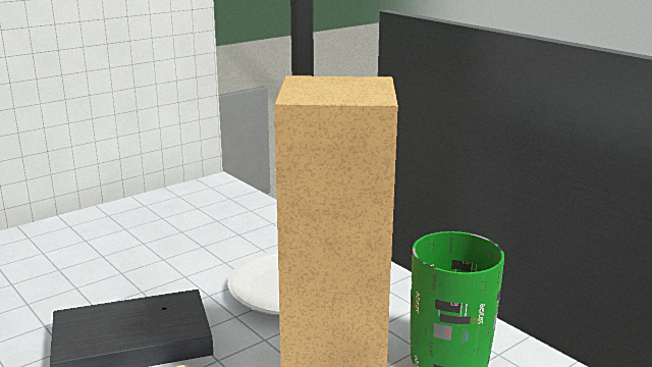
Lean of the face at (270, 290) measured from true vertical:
90°
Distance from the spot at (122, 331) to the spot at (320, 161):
27.7 centimetres
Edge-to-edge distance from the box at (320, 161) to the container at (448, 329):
2.2 centimetres
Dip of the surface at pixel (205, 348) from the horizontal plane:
90°
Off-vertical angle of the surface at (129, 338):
90°
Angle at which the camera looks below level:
22°
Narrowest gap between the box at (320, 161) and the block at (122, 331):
6.9 centimetres
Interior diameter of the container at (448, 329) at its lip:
7.4 centimetres
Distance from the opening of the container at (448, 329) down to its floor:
10.3 centimetres
